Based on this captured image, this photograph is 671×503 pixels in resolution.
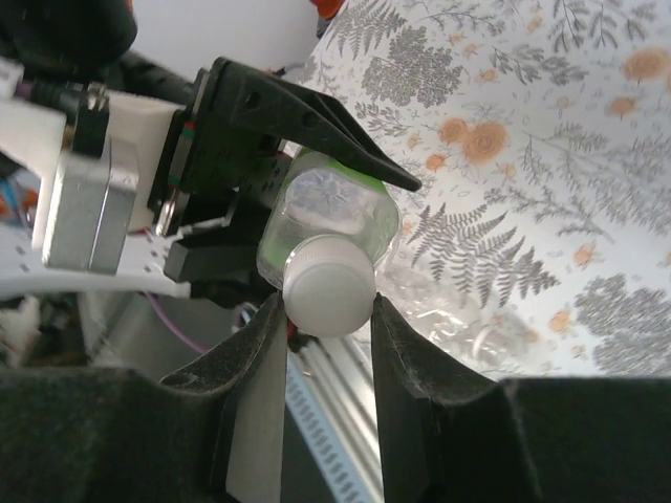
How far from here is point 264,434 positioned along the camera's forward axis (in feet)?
0.24

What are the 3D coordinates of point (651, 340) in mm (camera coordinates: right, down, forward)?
(231, 66, 300)

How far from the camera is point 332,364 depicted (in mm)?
489

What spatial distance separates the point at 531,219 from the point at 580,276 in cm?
6.6

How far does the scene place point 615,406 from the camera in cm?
3.3

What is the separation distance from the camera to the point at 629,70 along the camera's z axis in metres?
0.35

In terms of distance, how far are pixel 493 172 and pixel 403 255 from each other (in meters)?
0.13

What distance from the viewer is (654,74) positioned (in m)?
0.34

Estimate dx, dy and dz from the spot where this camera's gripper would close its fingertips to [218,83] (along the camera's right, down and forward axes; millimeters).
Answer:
(-46, -86, 16)

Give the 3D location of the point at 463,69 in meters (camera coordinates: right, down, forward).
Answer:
(0.143, -0.204, 0.463)

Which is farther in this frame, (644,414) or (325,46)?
(325,46)

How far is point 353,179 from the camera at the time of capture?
190mm

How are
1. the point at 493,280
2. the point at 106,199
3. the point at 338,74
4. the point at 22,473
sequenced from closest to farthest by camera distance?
the point at 22,473 < the point at 106,199 < the point at 493,280 < the point at 338,74

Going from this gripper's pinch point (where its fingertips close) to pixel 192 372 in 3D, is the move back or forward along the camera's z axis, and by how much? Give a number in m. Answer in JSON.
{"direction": "back", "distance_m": 0.072}

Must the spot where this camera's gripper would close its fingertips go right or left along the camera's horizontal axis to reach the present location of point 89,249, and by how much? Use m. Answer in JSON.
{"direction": "left", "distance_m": 0.083}

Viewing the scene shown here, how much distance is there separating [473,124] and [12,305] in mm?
1404

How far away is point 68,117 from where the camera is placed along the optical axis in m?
0.13

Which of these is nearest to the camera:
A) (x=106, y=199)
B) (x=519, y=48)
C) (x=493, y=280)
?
(x=106, y=199)

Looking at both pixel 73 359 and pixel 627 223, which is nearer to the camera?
pixel 627 223

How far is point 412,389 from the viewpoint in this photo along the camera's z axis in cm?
6.6

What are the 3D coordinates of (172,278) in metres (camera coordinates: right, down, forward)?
(-0.079, 0.014, 0.196)

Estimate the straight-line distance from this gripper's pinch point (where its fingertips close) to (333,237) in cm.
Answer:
2.4

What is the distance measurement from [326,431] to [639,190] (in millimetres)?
389

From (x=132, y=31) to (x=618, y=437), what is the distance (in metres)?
0.24

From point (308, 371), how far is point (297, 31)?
555 mm

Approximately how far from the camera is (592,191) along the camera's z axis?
34.9 centimetres

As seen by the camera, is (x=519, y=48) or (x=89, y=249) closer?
(x=89, y=249)
